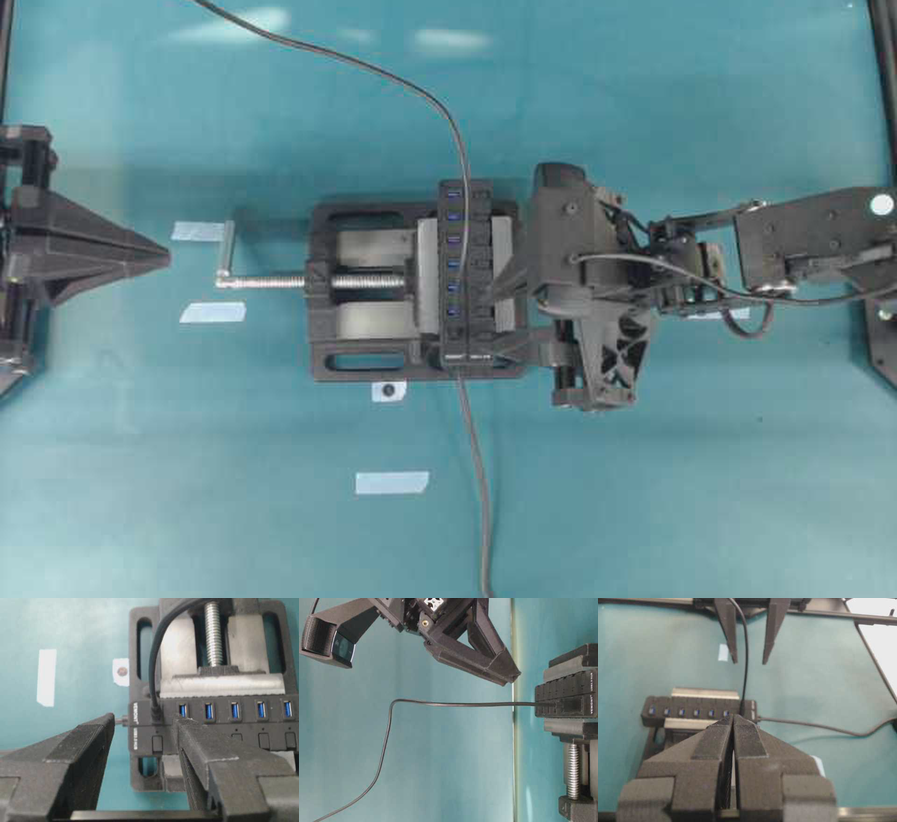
Question: For this image, determine the depth of the spot at (13,632). In centimeters, please.
Answer: Roughly 33.4 centimetres.

Question: Which is further off, the spot at (94,701) or the spot at (216,689)?
Answer: The spot at (94,701) lies farther out.

Question: Guess how far the spot at (145,688) is from the lens. In centimeters, please.
Answer: It's about 29.6 centimetres away.

